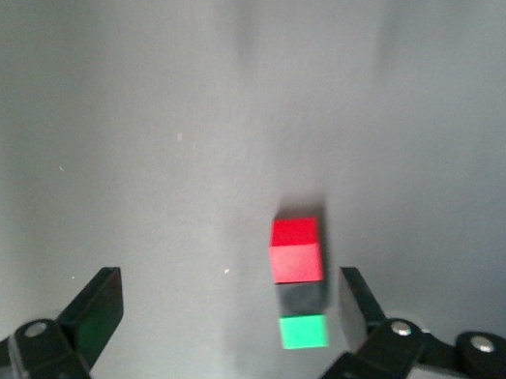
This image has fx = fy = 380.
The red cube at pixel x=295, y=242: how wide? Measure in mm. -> ~38 mm
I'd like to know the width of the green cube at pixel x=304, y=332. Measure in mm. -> ~39 mm
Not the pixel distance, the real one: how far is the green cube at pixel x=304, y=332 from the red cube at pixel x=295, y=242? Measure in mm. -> ~93 mm
